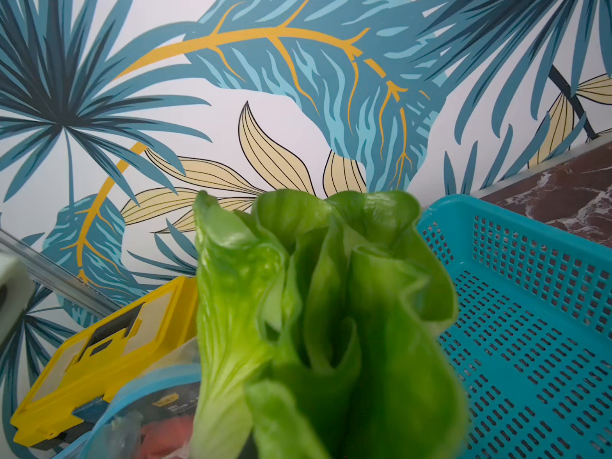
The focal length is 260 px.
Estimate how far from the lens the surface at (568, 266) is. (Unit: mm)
approximately 280 millimetres
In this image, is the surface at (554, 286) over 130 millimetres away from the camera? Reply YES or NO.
YES
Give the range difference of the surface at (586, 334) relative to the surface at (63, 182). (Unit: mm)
approximately -213 millimetres
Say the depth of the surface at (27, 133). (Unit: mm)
approximately 453 millimetres
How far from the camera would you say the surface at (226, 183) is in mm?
approximately 515 millimetres
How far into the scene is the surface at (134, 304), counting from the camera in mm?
approximately 515 millimetres
